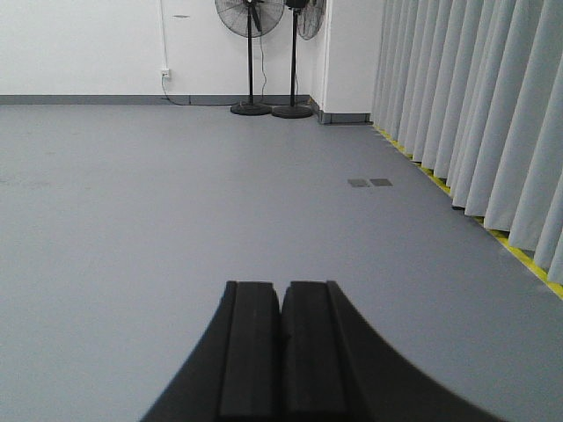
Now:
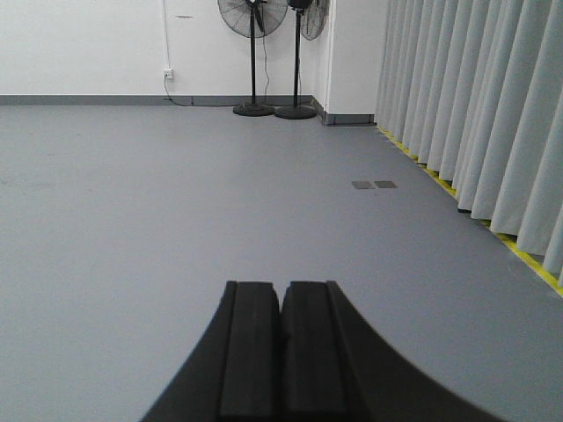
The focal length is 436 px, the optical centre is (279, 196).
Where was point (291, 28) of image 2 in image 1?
[288, 27]
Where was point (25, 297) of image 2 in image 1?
[25, 293]
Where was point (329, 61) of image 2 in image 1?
[325, 60]
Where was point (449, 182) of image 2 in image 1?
[443, 180]
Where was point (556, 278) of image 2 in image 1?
[546, 272]
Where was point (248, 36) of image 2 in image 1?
[245, 36]
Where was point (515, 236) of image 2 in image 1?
[507, 232]
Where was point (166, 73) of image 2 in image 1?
[164, 72]
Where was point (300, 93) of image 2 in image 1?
[297, 93]
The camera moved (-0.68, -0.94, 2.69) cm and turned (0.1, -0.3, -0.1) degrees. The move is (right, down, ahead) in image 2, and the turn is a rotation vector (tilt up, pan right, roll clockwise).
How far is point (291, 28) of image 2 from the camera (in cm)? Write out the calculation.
Match in image 1: (288, 27)
Lens distortion: small
With the camera's turn undone = (288, 27) rotated by (-0.1, 0.3, 0.1) degrees = (291, 28)
Parallax in x = 291 - 291 = 0 px, too small to triangulate
Depth by eye ≈ 401.7 cm
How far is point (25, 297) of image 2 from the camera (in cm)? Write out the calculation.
Match in image 1: (25, 293)
Lens distortion: small
With the camera's turn undone = (25, 293) rotated by (-0.1, 0.3, 0.1) degrees = (28, 293)
Parallax in y = 293 - 297 = -4 px, too small to triangulate
Depth by eye ≈ 157.2 cm
